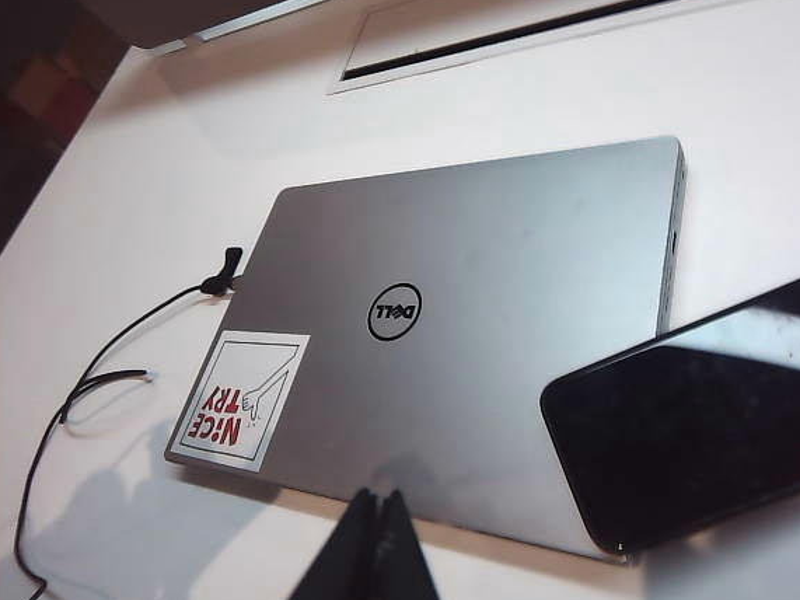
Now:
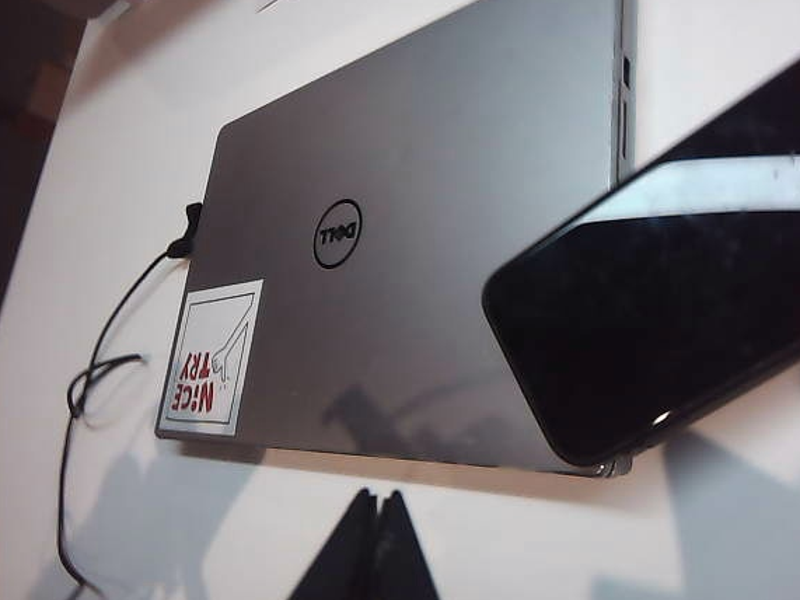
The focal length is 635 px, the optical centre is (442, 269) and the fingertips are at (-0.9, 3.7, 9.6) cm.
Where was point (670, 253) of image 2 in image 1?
[704, 396]
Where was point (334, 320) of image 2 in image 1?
[381, 387]
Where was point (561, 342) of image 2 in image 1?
[607, 450]
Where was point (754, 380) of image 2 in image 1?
[757, 509]
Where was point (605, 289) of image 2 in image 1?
[649, 414]
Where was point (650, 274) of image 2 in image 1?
[687, 409]
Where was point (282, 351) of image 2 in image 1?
[322, 404]
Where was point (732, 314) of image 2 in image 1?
[748, 454]
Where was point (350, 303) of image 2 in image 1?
[400, 377]
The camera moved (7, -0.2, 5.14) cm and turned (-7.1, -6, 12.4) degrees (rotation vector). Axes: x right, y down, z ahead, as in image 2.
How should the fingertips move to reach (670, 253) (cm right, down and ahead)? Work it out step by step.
Match in image 1: (704, 396)
Lens distortion: small
Without the rotation = (704, 396) rotated by (7.1, 6, -12.4) degrees = (795, 252)
Parallax in x = 795 - 670 = 125 px
Pixels from centre = 795 - 442 = 353 px
Depth = (focal length * move right - pixels from centre * move ahead) / parallax = (635 * 7 - 353 * 5.14) / 125 = (4445 - 1814.42) / 125 = 2630.58 / 125 = 21.0 cm
Right of the camera = (x - centre x) * depth / focal length = (670 - 442) * 21.0 / 635 = 7.5 cm
Down from the camera = (y - centre y) * depth / focal length = (253 - 269) * 21.0 / 635 = -0.5 cm
From the fingertips = (right, down, depth) - fingertips = (7.5, -0.5, 21.0) - (-0.9, 3.7, 9.6) = (8.4, -4.2, 11.4) cm
Between the fingers? no
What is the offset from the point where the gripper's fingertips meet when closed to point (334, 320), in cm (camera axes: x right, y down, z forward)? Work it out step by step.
Match in image 1: (381, 387)
Lens distortion: small
Without the rotation = (381, 387) rotated by (7.1, 6, -12.4) degrees = (466, 310)
Parallax in x = 466 - 334 = 132 px
Pixels from centre = 466 - 442 = 24 px
Depth = (focal length * move right - pixels from centre * move ahead) / parallax = (635 * 7 - 24 * 5.14) / 132 = (4445 - 123.36) / 132 = 4321.64 / 132 = 32.7 cm
Right of the camera = (x - centre x) * depth / focal length = (334 - 442) * 32.7 / 635 = -5.6 cm
Down from the camera = (y - centre y) * depth / focal length = (320 - 269) * 32.7 / 635 = 2.6 cm
From the fingertips = (right, down, depth) - fingertips = (-5.6, 2.6, 32.7) - (-0.9, 3.7, 9.6) = (-4.7, -1.1, 23.1) cm
Between the fingers? no
